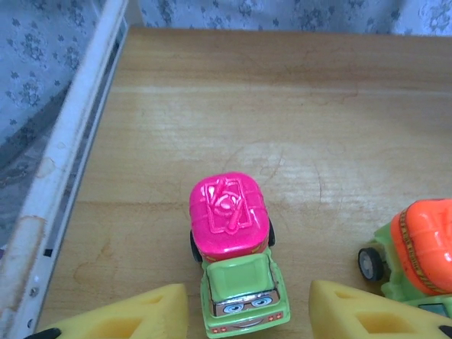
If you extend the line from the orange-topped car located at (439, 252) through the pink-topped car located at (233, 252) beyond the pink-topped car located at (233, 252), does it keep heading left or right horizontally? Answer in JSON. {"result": "left"}
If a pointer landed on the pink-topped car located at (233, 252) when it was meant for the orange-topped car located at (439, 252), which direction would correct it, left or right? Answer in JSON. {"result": "right"}
